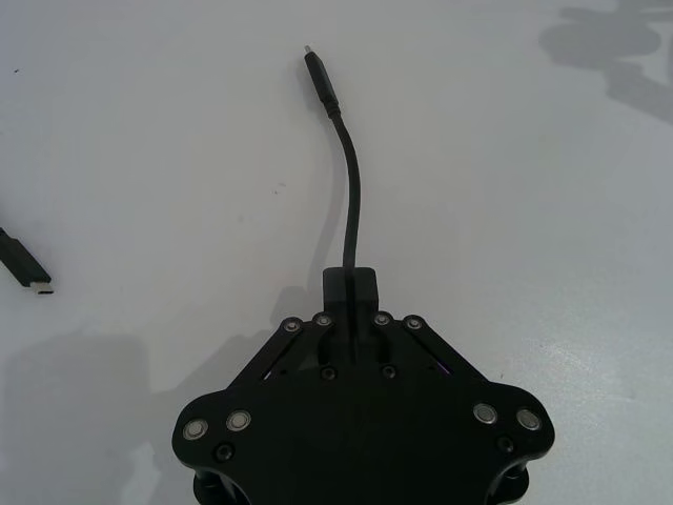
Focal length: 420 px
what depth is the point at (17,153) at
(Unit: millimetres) ~192 millimetres.
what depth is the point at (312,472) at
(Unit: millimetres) ~92 millimetres.
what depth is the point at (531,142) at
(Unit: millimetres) ~204 millimetres.
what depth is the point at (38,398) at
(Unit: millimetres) ~163 millimetres.
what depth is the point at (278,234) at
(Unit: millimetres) ~187 millimetres.
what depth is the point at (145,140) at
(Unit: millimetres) ~196 millimetres.
